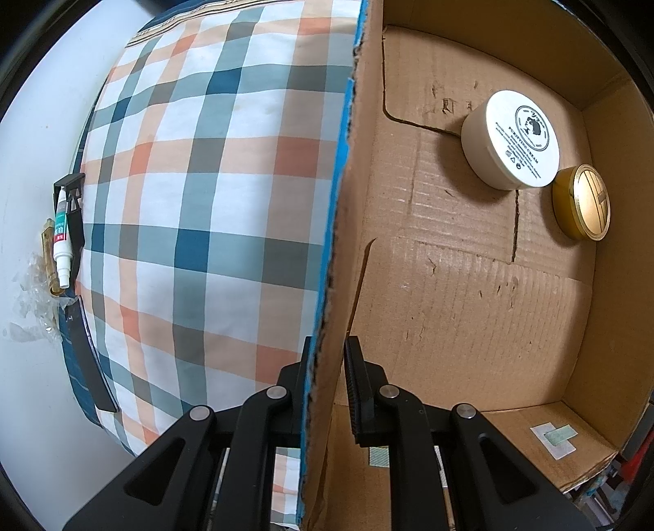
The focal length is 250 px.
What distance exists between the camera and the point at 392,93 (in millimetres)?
141

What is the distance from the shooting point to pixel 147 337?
0.18 m

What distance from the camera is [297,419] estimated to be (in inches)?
2.67

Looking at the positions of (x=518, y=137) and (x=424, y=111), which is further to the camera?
(x=424, y=111)

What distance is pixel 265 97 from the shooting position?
0.15m

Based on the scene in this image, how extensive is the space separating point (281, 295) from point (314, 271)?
0.092 ft

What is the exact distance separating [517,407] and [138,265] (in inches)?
13.92

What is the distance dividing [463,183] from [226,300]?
0.615ft

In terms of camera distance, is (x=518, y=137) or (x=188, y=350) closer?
(x=518, y=137)

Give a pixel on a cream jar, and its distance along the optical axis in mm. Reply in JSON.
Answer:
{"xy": [511, 141], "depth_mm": 105}

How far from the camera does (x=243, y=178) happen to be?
6.33 inches

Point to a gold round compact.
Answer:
[583, 202]

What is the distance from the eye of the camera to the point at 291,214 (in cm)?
16.1

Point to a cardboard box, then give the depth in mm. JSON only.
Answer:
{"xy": [333, 253], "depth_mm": 48}

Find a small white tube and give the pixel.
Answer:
[62,241]

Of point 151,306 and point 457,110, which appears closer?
point 457,110

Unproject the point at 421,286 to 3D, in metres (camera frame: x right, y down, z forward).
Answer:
(0.059, 0.005, 0.151)

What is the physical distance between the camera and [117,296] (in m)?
0.18

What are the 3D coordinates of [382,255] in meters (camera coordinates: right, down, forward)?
(0.033, -0.014, 0.151)

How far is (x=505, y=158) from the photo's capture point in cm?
10.9

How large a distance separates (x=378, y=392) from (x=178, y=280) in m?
0.17

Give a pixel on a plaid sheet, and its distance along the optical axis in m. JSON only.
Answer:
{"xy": [213, 196], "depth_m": 0.163}
